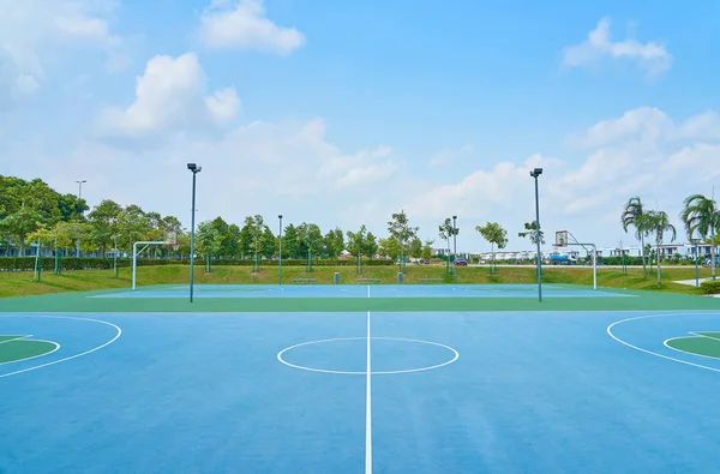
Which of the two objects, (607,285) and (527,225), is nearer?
(607,285)

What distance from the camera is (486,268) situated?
61.3 metres

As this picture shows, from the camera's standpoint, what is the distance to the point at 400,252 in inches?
2525

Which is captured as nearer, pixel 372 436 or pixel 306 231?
pixel 372 436

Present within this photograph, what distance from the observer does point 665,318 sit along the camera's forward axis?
19.1 meters

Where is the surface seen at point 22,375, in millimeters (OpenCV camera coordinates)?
(-7602, 3105, 10109)

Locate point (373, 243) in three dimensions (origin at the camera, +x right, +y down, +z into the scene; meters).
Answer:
(1.94, 0.85, 63.31)

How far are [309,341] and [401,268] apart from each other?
4542 cm

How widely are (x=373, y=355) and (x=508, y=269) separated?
5217 centimetres

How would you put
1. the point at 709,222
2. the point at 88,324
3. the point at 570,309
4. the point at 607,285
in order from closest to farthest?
the point at 88,324
the point at 570,309
the point at 709,222
the point at 607,285

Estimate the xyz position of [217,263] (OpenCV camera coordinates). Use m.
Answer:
(-20.89, 3.88, 66.00)

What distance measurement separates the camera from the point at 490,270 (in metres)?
58.7

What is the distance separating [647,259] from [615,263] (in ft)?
24.7

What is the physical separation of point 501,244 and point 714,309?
35.0 meters

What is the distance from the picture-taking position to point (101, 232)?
177 ft

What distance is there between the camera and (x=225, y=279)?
54.8 meters

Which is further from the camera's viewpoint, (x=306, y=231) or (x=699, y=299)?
(x=306, y=231)

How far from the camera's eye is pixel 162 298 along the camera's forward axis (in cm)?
2928

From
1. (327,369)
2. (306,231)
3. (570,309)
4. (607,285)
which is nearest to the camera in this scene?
(327,369)

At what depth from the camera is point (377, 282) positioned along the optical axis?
51.4 m

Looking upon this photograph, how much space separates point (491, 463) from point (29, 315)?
22.8 m

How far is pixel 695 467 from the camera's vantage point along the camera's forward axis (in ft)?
18.4

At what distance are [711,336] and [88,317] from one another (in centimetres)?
2417
